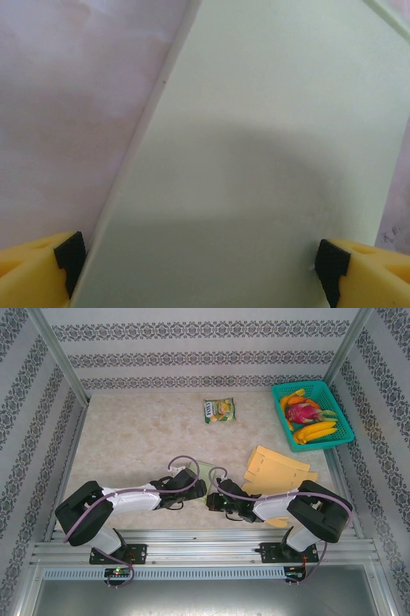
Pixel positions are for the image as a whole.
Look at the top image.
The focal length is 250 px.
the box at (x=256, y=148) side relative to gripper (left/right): right
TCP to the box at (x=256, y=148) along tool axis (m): 0.027
